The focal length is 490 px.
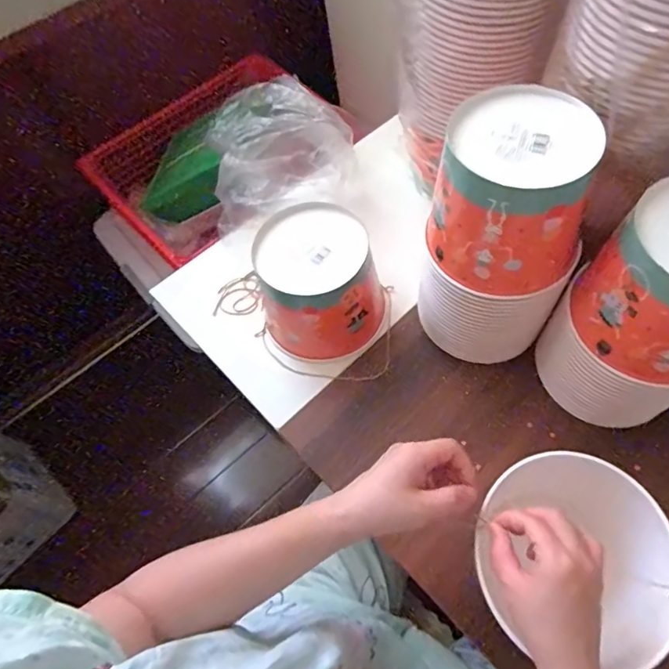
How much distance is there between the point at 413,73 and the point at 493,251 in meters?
0.294

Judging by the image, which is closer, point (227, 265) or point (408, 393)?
point (408, 393)

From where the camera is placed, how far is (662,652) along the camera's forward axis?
34.9 centimetres

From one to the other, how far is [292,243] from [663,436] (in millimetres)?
481

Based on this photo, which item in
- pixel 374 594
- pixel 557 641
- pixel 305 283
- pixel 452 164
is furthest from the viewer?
pixel 374 594

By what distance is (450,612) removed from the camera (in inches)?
23.82

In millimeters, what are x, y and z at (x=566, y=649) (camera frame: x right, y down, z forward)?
(157, 210, 321)

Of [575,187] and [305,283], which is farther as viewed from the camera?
[305,283]

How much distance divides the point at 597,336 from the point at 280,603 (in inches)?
17.18

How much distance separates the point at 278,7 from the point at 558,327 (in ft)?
3.090

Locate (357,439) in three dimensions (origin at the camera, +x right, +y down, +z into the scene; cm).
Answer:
(3.1, 12.5, 59.3)

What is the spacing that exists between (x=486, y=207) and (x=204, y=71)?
0.856 m

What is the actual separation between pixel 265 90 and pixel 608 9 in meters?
0.544

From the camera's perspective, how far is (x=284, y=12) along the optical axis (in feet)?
3.484

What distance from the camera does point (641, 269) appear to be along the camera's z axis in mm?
372

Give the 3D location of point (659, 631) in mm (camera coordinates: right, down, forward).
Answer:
(255, 231, 367)

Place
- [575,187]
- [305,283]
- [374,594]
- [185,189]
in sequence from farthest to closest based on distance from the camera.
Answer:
[185,189], [374,594], [305,283], [575,187]

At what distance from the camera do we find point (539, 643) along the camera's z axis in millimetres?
326

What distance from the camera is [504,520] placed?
1.250ft

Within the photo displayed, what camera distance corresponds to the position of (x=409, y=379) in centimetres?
61.1

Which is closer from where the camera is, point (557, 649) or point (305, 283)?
point (557, 649)

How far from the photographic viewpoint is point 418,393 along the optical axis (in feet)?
1.976

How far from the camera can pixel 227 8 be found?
3.219 feet
